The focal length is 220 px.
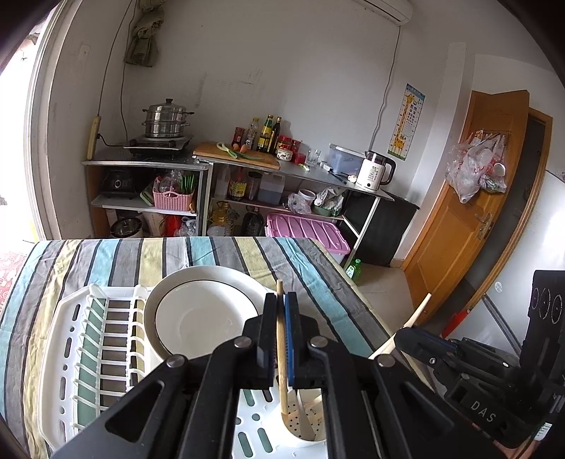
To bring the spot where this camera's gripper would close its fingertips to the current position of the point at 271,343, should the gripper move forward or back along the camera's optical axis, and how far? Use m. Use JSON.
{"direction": "back", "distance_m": 0.052}

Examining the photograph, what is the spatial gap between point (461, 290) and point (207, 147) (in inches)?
79.82

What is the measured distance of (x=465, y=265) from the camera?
103.8cm

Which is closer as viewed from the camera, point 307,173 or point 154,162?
point 154,162

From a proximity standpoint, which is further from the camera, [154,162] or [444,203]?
[444,203]

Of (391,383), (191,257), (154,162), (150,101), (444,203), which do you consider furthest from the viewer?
(444,203)

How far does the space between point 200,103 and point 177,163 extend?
590 mm

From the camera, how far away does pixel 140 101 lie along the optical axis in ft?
3.25

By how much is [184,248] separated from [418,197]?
6.531ft

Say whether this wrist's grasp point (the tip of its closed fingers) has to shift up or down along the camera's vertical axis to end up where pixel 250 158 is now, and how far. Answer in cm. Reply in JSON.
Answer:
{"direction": "up", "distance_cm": 44.9}

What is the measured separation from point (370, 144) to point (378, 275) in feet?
3.69

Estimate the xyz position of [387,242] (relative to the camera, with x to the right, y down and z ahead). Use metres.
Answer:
(0.985, -0.003, 1.811)

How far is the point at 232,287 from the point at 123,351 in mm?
179

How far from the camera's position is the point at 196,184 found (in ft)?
3.52

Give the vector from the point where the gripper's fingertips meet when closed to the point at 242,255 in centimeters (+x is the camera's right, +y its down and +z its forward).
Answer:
(-7.6, -0.8, 31.0)

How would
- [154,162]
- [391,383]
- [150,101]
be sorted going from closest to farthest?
[391,383] < [154,162] < [150,101]

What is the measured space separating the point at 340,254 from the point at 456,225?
0.99m

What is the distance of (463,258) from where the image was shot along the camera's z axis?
1082 millimetres

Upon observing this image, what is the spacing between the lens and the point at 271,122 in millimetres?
1255

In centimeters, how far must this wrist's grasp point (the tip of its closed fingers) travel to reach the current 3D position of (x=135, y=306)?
25.4

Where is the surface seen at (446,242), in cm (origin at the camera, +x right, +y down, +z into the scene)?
(133.0, -0.2, 134.8)

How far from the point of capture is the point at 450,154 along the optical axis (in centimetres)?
117.3

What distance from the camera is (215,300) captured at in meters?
0.26

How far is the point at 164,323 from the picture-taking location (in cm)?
20.0

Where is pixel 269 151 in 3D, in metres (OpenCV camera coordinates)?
(-0.066, -0.602, 1.351)

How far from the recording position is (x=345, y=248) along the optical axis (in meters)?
1.39

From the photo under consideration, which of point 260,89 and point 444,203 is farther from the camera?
point 444,203
